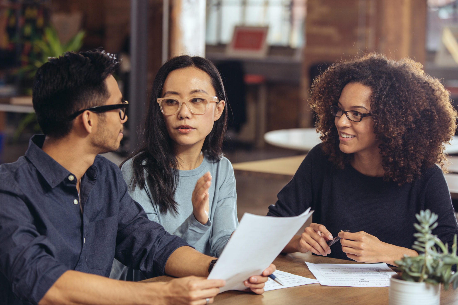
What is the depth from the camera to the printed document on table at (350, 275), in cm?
259.8
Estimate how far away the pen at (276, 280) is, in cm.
254.7
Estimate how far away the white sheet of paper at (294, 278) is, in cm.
255.8
